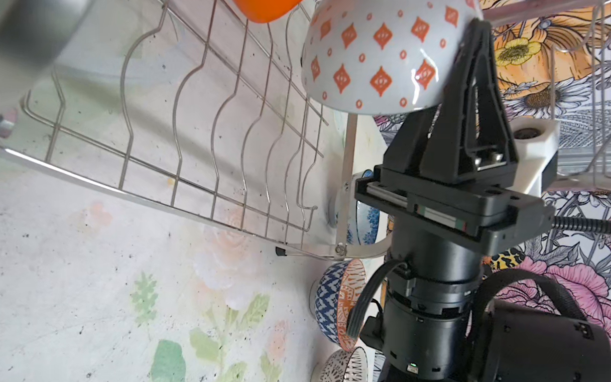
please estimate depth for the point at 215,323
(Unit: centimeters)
29.6 cm
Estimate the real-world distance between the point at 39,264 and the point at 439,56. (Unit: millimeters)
237 mm
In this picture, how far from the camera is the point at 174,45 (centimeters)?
26.2 cm
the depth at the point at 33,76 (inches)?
3.1 in
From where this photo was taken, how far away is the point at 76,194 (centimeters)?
19.6 cm
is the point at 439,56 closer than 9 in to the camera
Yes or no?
yes
